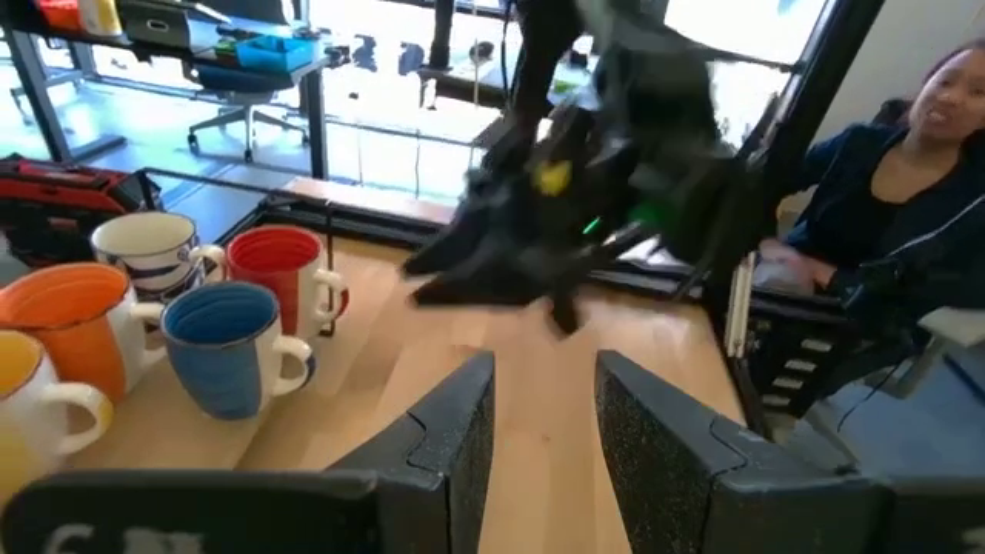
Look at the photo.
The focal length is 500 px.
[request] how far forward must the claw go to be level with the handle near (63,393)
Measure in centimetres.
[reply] Something like 19.6 cm.
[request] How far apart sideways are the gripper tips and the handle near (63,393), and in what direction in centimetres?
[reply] About 31.0 cm to the left.
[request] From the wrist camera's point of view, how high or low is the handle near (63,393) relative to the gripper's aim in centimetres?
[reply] 13.3 cm down.
